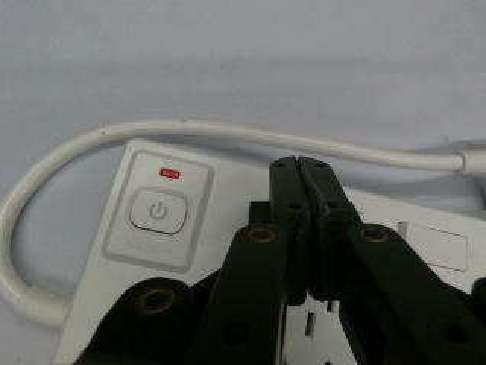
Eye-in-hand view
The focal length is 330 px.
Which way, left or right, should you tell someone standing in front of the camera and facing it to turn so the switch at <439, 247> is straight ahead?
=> left
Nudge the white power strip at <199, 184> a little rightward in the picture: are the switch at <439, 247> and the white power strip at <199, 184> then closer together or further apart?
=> closer together
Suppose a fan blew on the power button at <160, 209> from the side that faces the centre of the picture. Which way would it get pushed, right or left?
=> left
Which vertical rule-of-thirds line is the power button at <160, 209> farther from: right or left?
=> right
